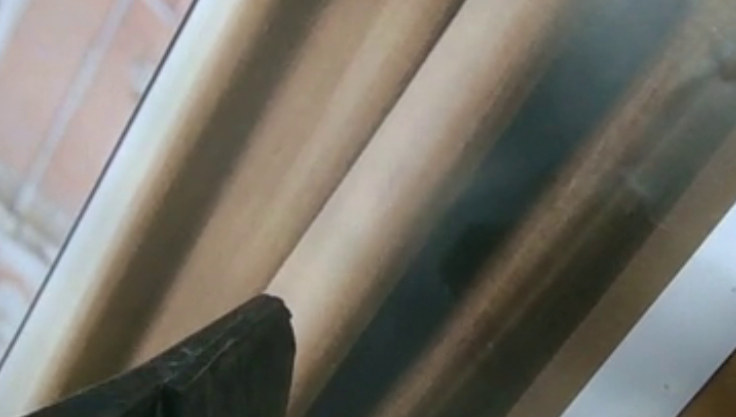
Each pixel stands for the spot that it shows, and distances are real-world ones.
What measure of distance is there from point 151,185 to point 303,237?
0.04 metres

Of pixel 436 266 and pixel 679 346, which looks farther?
pixel 436 266

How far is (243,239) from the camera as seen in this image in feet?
0.66

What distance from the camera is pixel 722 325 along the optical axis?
6.06 inches

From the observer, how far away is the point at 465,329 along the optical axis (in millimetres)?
178

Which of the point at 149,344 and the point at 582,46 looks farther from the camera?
the point at 149,344

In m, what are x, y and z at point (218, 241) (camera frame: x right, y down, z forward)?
(-0.031, 0.007, 0.203)

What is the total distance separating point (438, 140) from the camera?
175 mm

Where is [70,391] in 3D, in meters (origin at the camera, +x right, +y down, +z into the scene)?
(-0.070, 0.044, 0.230)

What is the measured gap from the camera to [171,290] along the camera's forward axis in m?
0.21

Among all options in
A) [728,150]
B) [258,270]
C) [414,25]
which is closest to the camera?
[728,150]

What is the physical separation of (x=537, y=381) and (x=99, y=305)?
0.11 meters

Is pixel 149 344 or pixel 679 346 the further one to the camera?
pixel 149 344

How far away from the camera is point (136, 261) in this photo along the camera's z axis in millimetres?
214

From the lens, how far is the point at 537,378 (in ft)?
0.57

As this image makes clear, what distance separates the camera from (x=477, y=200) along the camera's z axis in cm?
17.3

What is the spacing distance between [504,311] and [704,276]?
4.0 cm

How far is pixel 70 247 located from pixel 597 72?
0.13 m

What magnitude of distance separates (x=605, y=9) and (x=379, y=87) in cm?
4.8

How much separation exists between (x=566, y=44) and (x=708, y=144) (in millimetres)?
32

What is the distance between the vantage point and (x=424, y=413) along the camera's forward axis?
7.30 inches

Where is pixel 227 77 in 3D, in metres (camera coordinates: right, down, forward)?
(-0.028, -0.027, 0.196)

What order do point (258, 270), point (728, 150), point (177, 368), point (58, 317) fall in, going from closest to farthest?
1. point (177, 368)
2. point (728, 150)
3. point (258, 270)
4. point (58, 317)
